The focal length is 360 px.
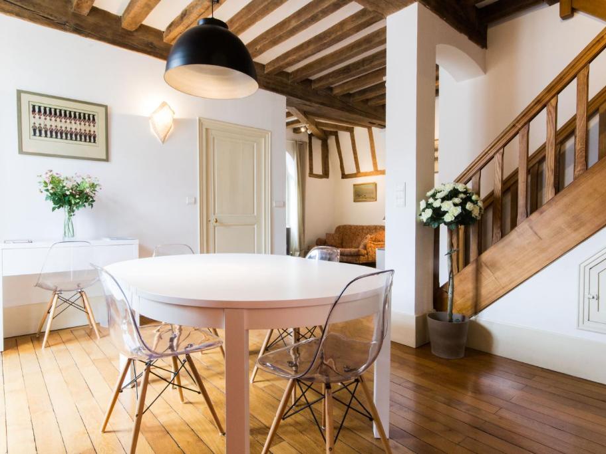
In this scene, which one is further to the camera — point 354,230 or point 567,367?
point 354,230

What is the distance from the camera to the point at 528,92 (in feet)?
11.2

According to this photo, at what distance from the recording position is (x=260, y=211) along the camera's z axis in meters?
4.84

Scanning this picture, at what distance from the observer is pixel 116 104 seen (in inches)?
142

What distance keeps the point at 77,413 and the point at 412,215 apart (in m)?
2.56

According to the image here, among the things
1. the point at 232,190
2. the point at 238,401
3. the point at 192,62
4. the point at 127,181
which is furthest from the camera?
the point at 232,190

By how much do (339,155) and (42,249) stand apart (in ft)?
24.4

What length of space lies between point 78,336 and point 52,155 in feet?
5.39

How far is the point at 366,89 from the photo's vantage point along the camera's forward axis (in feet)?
18.1

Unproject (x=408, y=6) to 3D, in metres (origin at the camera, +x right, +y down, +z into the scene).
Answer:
(0.85, -1.77, 2.85)

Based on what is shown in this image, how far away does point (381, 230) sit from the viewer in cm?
794

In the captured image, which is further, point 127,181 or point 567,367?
point 127,181

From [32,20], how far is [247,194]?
2.65 metres

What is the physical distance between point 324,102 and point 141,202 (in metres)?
3.02

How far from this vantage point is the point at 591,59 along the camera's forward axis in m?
2.34

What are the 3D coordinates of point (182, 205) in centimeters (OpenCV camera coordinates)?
(-138, -25, 411)

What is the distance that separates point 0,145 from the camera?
9.99 ft

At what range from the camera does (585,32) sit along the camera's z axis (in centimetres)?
311

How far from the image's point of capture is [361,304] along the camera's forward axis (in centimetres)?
136

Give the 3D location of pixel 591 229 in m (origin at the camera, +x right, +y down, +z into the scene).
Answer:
(1.88, 0.02, 2.29)

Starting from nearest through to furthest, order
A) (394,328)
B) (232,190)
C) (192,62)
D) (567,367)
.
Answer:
(192,62) → (567,367) → (394,328) → (232,190)

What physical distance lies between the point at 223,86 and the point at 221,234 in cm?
255
